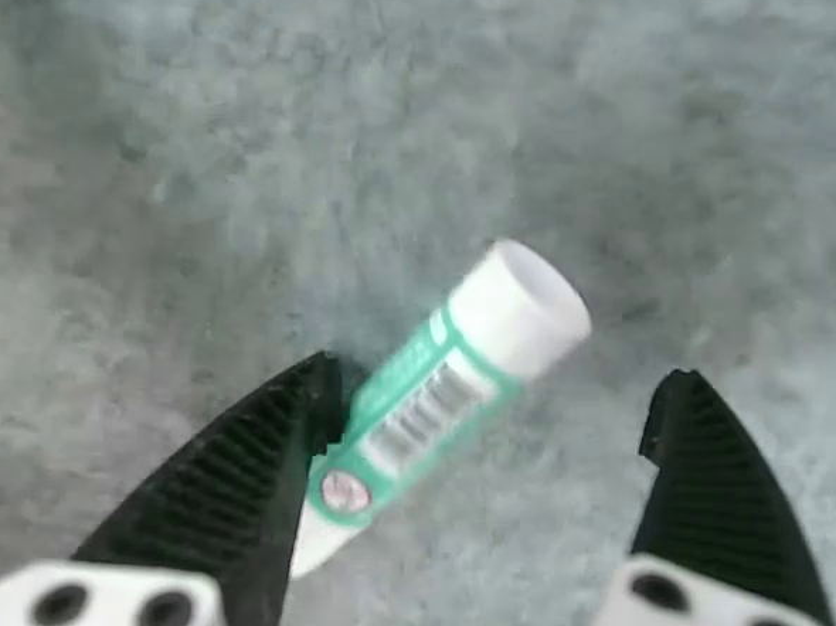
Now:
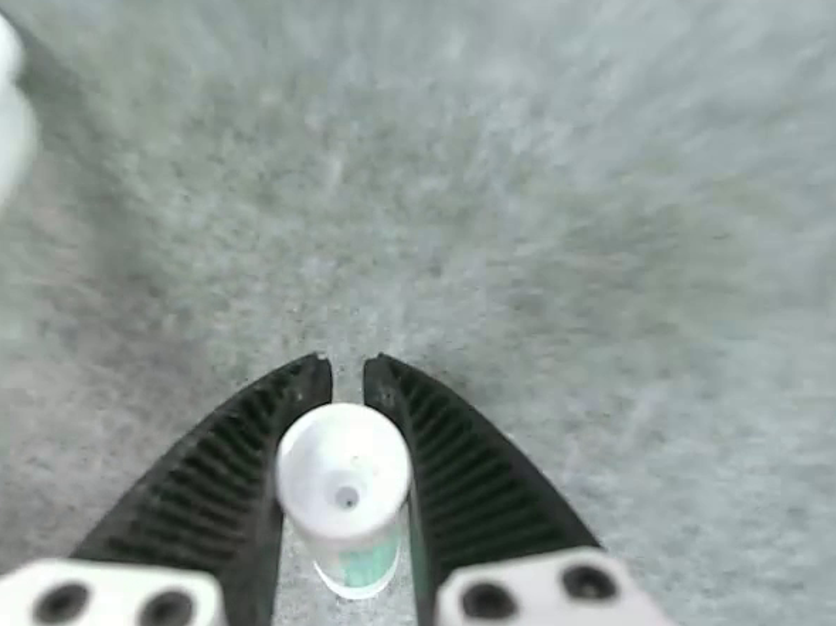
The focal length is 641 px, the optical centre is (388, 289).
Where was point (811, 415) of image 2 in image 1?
out of view
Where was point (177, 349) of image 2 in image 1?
[180, 244]
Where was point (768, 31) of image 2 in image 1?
out of view
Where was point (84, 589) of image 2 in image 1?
on the gripper
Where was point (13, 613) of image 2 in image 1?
on the gripper
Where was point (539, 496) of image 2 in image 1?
on the gripper
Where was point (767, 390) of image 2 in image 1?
out of view
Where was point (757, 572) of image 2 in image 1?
out of view
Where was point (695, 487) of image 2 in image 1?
out of view
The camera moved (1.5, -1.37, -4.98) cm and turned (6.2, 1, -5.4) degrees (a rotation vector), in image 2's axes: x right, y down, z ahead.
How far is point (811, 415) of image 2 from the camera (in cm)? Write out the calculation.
Same point in image 1: out of view, so can't triangulate
Depth by eye: about 15.8 cm
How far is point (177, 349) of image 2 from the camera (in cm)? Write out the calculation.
Same point in image 1: (180, 244)
Lens distortion: small
Corrected for the turn = (180, 244) rotated by (-6.2, -1, 5.4) degrees = (170, 293)
Disparity in y = 293 - 349 = -56 px
Pixels from centre = 293 - 289 = 4 px
Depth = (focal length * move down - pixels from centre * move ahead) / disparity = (641 * (-1.37) - 4 * (-4.98)) / (-56) = (-878.17 - (-19.92)) / (-56) = -858.25 / (-56) = 15.3 cm
